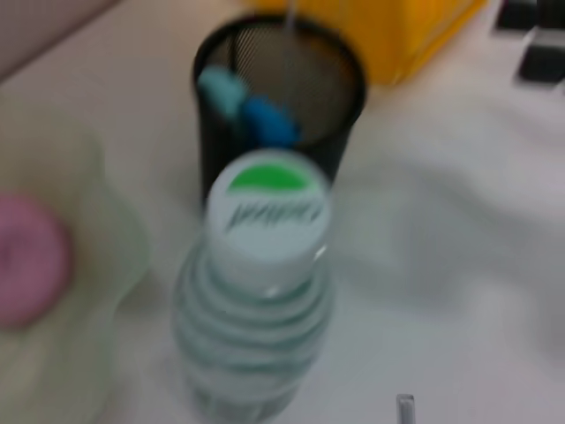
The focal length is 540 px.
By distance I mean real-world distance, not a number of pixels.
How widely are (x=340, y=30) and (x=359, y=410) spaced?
0.231 meters

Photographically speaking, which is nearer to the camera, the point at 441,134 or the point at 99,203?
the point at 99,203

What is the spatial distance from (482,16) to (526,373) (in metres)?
0.298

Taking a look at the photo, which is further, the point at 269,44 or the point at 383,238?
the point at 383,238

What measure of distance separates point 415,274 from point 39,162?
0.230 m

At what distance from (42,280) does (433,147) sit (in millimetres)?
269

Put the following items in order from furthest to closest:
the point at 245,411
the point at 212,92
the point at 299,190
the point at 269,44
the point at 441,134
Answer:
1. the point at 441,134
2. the point at 269,44
3. the point at 212,92
4. the point at 245,411
5. the point at 299,190

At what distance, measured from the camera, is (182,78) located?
395 millimetres

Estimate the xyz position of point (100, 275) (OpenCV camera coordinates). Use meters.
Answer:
(-0.094, 0.032, 0.289)

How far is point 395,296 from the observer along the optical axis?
32.8 centimetres

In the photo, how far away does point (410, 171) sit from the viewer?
1.225 ft

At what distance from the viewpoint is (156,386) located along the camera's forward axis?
291 millimetres

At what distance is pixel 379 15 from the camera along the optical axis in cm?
31.8

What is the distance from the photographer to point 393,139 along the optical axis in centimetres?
38.6

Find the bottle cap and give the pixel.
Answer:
[267,213]

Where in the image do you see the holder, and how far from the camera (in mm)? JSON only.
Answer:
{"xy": [281, 98], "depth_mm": 314}

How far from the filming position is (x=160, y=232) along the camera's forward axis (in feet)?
1.096

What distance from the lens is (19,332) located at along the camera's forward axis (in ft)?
0.967

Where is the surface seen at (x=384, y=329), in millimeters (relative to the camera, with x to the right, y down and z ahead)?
(63, 68, 317)
